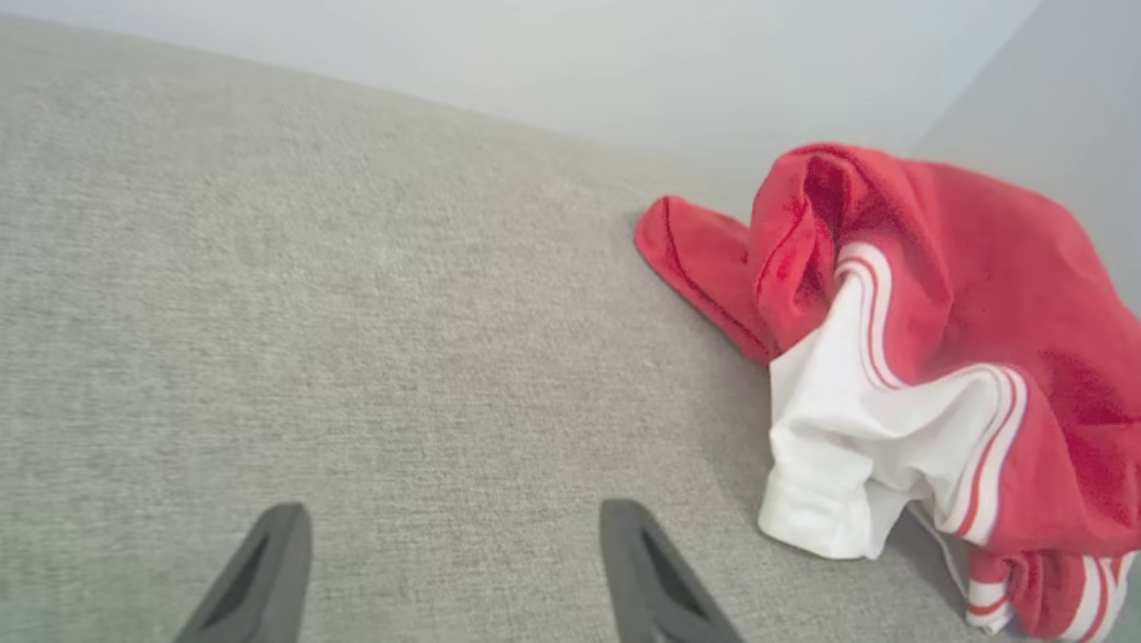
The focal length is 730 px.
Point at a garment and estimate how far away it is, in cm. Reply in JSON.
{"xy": [978, 403], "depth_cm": 21.6}
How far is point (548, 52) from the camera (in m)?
0.52
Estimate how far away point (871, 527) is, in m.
0.23
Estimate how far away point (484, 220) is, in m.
0.28
